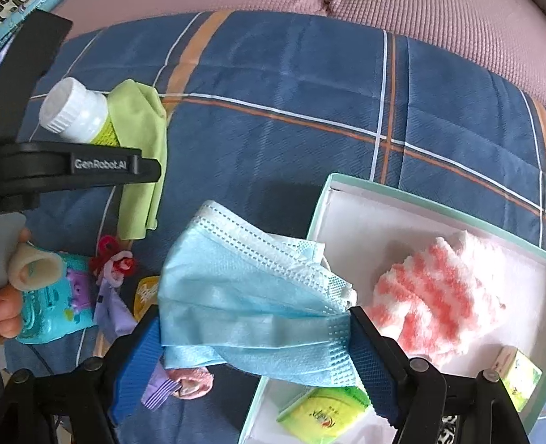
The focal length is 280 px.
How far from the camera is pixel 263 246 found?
0.396 ft

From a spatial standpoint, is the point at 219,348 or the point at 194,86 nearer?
the point at 219,348

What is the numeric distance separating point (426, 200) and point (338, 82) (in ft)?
0.447

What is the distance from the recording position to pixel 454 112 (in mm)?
210

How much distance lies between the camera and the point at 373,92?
22.3 cm

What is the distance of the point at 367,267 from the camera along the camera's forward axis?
0.644 ft

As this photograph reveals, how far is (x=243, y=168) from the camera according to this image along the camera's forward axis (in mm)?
225

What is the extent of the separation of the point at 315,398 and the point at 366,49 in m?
0.318

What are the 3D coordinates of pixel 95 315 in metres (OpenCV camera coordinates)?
(-0.159, 0.084, 0.199)

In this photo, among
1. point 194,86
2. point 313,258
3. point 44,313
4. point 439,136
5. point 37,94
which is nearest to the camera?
point 313,258

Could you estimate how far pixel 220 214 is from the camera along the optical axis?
12.3 cm

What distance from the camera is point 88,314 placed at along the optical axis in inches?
7.84

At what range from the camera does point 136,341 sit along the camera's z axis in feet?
0.262

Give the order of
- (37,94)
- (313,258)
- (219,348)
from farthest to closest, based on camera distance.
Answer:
1. (37,94)
2. (313,258)
3. (219,348)

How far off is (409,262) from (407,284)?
1.5 cm

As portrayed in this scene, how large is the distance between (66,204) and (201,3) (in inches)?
13.16

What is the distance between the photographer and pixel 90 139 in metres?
0.202

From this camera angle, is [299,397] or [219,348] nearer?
[219,348]

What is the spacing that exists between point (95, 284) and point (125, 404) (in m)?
0.206

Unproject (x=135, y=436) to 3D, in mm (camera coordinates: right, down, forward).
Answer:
(-135, 217, 189)

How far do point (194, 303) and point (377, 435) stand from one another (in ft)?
0.662

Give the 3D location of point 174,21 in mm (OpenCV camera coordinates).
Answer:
(-126, -274, 282)

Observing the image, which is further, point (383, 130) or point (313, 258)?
point (383, 130)
